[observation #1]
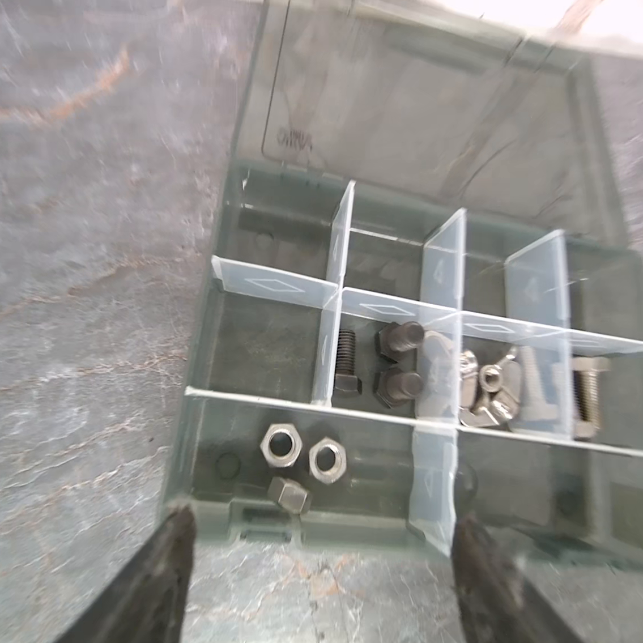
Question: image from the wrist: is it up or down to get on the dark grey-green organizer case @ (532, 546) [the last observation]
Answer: down

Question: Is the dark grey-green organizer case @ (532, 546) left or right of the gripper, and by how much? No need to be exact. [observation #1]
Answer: 128 millimetres right

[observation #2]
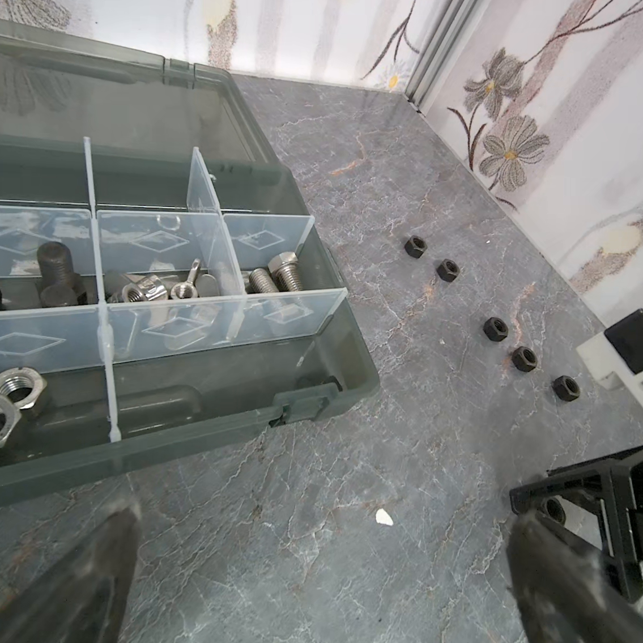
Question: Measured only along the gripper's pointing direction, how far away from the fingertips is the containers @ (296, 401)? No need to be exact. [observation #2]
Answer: about 105 millimetres

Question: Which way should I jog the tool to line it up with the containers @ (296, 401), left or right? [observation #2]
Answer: left

